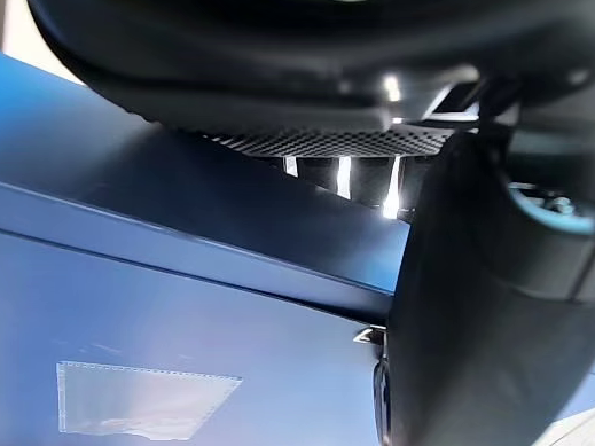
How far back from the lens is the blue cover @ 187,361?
Measured from the camera, the blue cover @ 187,361 is 9.3 cm away.
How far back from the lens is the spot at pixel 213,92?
Measured from the camera, the spot at pixel 213,92 is 5.5 cm away.
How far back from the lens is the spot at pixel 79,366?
Measured from the camera, the spot at pixel 79,366 is 9.4 cm away.
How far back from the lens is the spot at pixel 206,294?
Measured from the camera, the spot at pixel 206,294 is 7.6 cm away.
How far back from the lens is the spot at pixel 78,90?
Measured from the camera, the spot at pixel 78,90 is 8.7 cm away.
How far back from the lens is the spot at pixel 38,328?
Measured from the camera, the spot at pixel 38,328 is 8.4 cm away.
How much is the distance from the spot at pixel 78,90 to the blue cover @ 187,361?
The spot at pixel 78,90 and the blue cover @ 187,361 sit about 7.0 cm from each other.
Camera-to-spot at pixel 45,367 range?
The camera is separated from the spot at pixel 45,367 by 9.4 cm.
